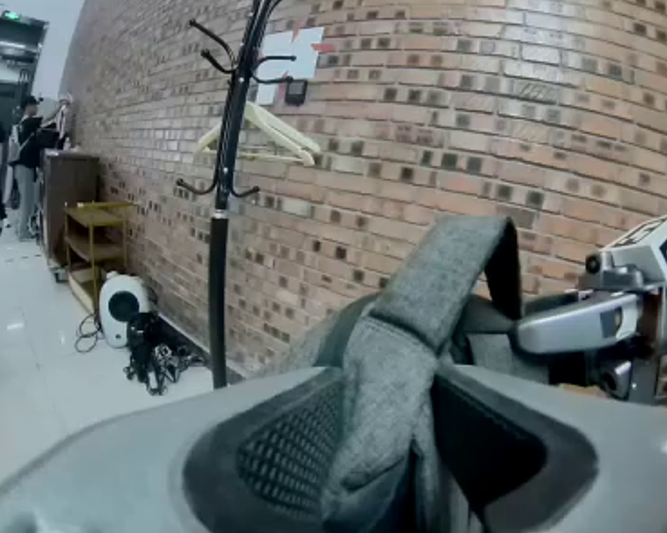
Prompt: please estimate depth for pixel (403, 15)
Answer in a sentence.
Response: Seen from the camera, pixel (403, 15) lies at a depth of 65.8 cm.

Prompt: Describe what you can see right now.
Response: I see a grey fabric strap close up over a pale grey surface with dark openings, with a black coat rack holding pale hangers against a brick wall, and shelves, a white rounded device, tangled black items and people further back on the left.

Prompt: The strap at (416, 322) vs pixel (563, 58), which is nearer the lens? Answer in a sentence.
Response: Weighing the strap at (416, 322) against pixel (563, 58) for camera distance, the nearer is the strap at (416, 322).

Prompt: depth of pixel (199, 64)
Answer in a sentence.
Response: From where the picture was taken, pixel (199, 64) is about 116.9 cm away.

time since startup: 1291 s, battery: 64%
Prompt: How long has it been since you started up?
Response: It has been 1291 seconds since I started up.

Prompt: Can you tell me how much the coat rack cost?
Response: No, I can't tell the coat rack's price from a photo.

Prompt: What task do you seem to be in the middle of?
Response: No particular task is clear from this view, though a grey fabric item with a strap is right in front of me.

